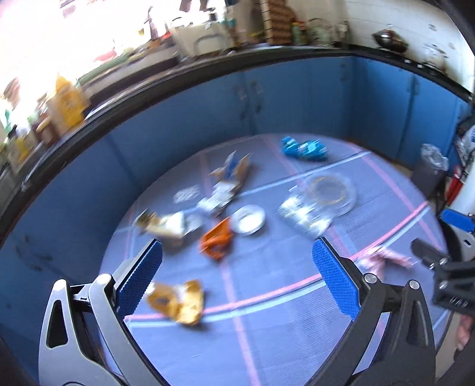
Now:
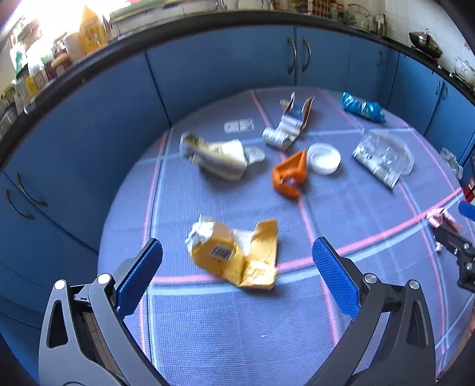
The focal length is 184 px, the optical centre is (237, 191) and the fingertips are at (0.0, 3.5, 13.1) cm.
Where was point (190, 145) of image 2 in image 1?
[140, 227]
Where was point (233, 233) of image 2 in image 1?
[172, 288]
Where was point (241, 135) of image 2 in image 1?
[187, 204]
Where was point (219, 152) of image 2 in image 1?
[164, 226]
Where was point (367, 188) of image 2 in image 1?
[289, 242]
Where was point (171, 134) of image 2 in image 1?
[138, 205]
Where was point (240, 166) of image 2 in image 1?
[177, 238]
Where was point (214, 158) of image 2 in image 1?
[159, 233]
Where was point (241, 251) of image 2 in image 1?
[176, 300]
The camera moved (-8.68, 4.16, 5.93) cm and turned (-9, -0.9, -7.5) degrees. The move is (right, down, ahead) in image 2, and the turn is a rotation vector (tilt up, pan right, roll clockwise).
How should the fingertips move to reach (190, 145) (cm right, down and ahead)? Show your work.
Match in image 1: (140, 227)
Lens distortion: too large to triangulate
Depth by eye: about 17.4 cm
Right of the camera: about -4.6 cm
Down from the camera: about -4.5 cm
From the fingertips = (right, down, depth) - fingertips = (-4.6, -4.5, 17.4) - (0.0, 3.5, 13.1) = (-4.6, -8.0, 4.3) cm
Between the fingers? no
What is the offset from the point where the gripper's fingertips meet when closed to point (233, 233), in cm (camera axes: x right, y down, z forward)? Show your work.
Match in image 1: (172, 288)
Lens distortion: too large to triangulate
Depth by eye: about 15.5 cm
Right of the camera: about -0.3 cm
Down from the camera: about 3.7 cm
From the fingertips = (right, down, depth) - fingertips = (-0.3, 3.7, 15.5) - (0.0, 3.5, 13.1) = (-0.3, 0.2, 2.4) cm
Between the fingers? no
